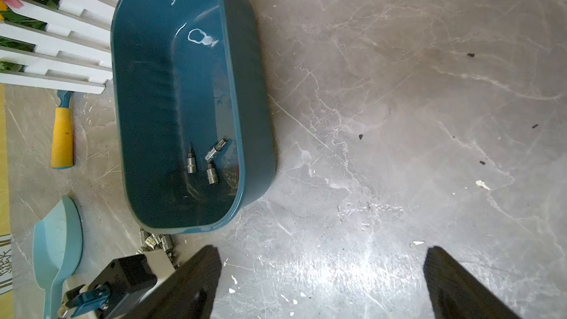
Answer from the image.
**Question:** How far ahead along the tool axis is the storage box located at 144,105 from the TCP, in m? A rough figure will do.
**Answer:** 0.19 m

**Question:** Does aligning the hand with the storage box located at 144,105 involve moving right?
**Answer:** no

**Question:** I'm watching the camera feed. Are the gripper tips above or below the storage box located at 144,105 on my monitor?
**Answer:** below

